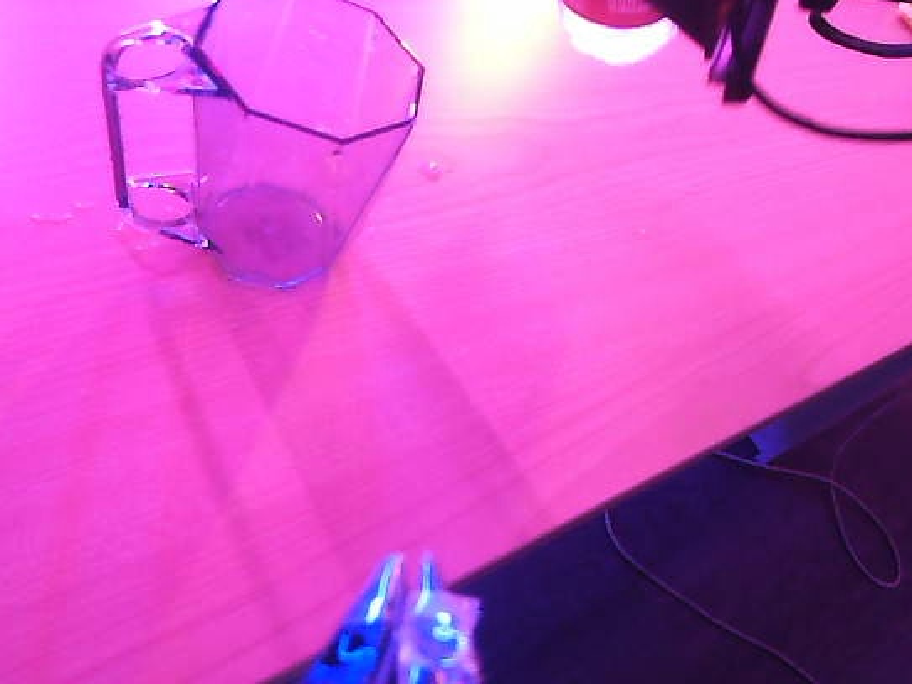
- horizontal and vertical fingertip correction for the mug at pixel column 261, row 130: Left 6.7 cm; up 0.1 cm.
